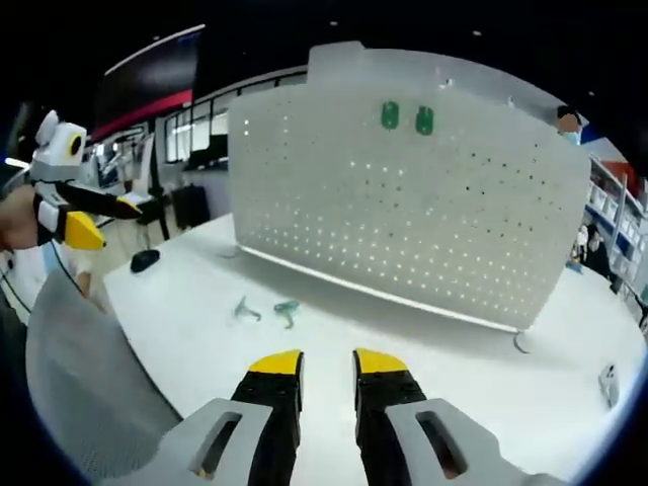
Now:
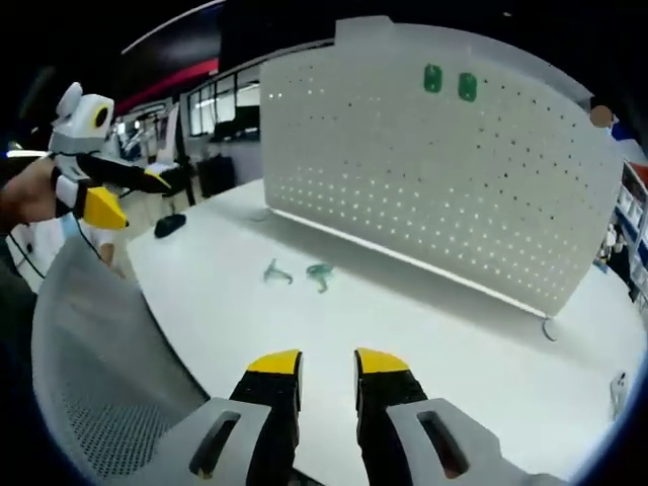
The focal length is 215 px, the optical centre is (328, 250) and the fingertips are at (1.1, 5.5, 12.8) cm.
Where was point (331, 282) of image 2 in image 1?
[297, 318]
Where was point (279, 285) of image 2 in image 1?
[249, 321]
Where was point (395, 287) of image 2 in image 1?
[360, 319]
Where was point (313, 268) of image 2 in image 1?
[280, 306]
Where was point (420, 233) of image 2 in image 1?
[382, 267]
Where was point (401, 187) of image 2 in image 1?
[362, 224]
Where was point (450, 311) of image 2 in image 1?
[417, 338]
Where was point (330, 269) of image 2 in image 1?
[296, 305]
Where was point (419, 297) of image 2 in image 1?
[385, 327]
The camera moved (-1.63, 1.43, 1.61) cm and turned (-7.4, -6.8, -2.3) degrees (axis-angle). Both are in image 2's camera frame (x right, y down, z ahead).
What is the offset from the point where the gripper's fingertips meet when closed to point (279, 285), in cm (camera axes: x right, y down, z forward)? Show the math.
In image 1: (249, 321)
Lens distortion: small
Corrected for the turn = (249, 321) rotated by (7.4, 6.8, 2.3) degrees = (277, 287)
Parallax in x = 277 − 279 = -2 px, too small to triangulate
Depth ≈ 31.6 cm
Right of the camera = (x − centre x) × depth ÷ focal length = (279 − 328) × 31.6 ÷ 215 = -7.2 cm
Down from the camera = (y − centre y) × depth ÷ focal length = (285 − 250) × 31.6 ÷ 215 = 5.1 cm
From the fingertips = (right, down, depth) − fingertips = (-7.2, 5.1, 31.6) − (1.1, 5.5, 12.8) = (-8.3, -0.4, 18.8) cm
Would closing now pinch that exact spot? no
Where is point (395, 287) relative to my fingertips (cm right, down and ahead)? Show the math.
In image 1: (360, 319)
Lens distortion: too large to triangulate
Depth ≈ 32.2 cm
Right of the camera ≈ 10.5 cm
Down from the camera ≈ 5.7 cm
From the fingertips = (right, down, depth) − fingertips = (10.5, 5.7, 32.2) − (1.1, 5.5, 12.8) = (9.4, 0.2, 19.4) cm
Would closing now pinch that exact spot? no
